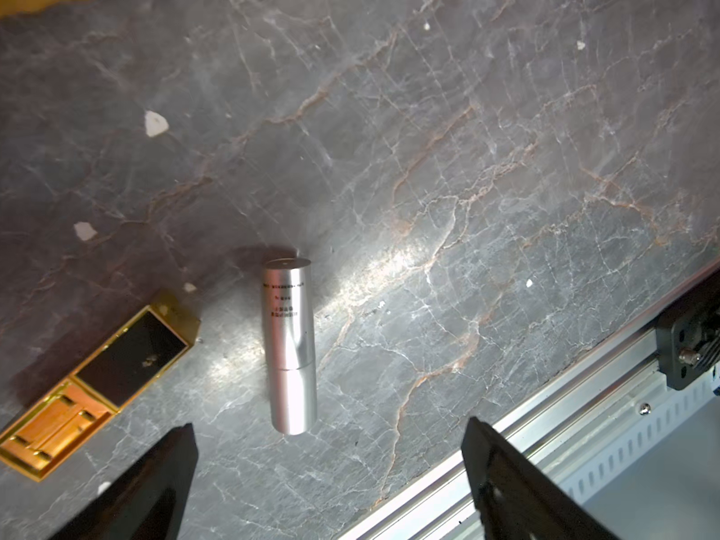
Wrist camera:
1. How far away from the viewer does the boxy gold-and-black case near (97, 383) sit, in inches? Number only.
4.1
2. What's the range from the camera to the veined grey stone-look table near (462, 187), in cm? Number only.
17.1
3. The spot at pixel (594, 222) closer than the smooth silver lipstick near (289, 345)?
no
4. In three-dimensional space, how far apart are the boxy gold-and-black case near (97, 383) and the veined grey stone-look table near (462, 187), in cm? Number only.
18.5
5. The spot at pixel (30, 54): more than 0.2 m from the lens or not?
no
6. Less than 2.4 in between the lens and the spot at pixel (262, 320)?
no
